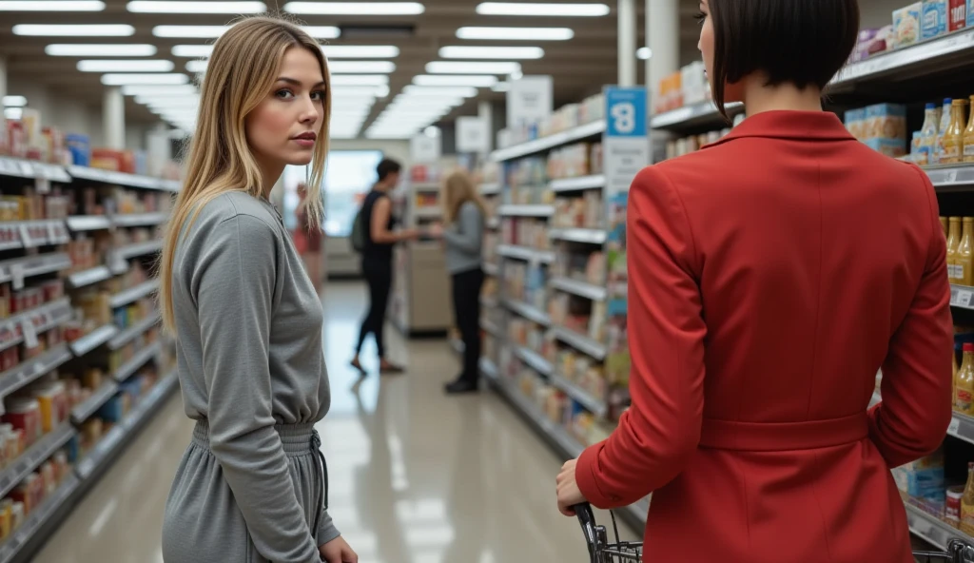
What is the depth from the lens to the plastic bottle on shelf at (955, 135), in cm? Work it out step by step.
Edges: (957, 98), (948, 163)
Physical size across the line of sight ≈ 17.9 cm
Size in the image = √((957 - 948)² + (163 - 98)²) = 66 px
Focal length ≈ 890 px
Distance = focal length × physical size / size in the image = 890 × 17.9 / 66 = 241.4 cm
